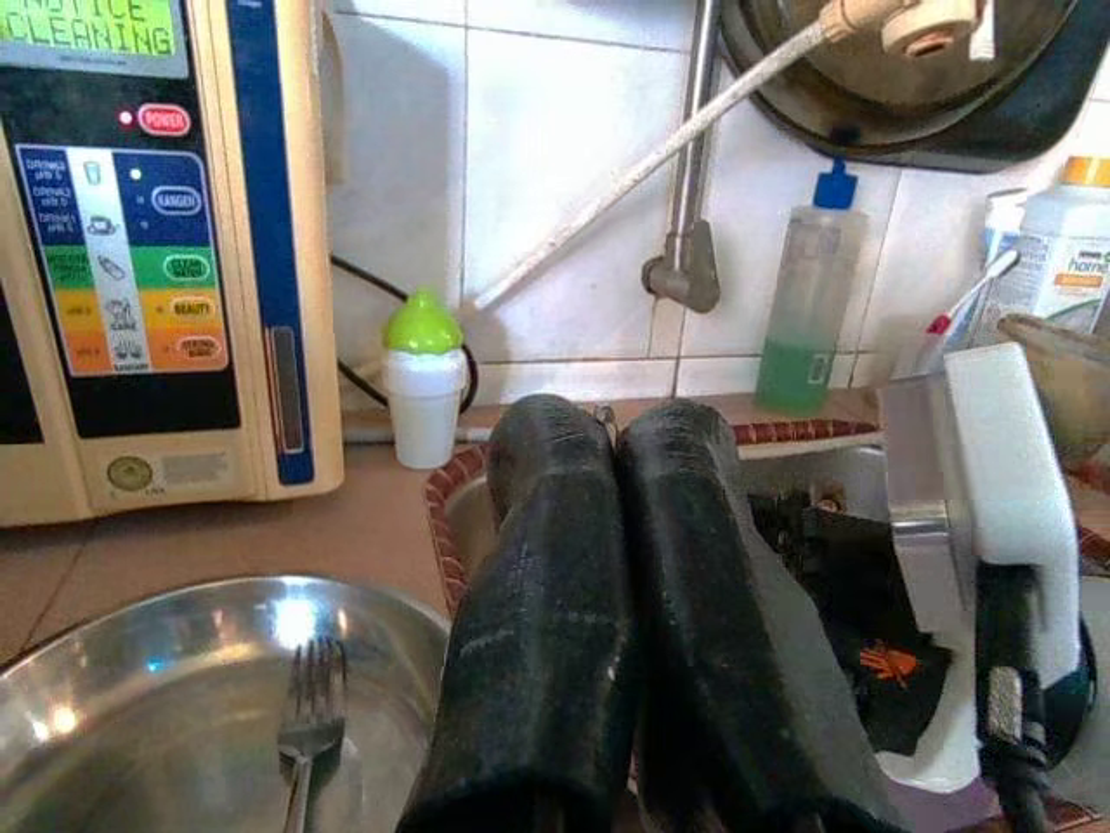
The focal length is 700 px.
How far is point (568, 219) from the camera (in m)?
0.53
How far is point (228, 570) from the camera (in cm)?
34.3
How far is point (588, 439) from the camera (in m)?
0.09
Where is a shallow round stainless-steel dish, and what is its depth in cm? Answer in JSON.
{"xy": [156, 695], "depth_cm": 25.8}
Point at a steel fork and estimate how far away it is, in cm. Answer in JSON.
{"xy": [313, 701], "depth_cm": 26.9}
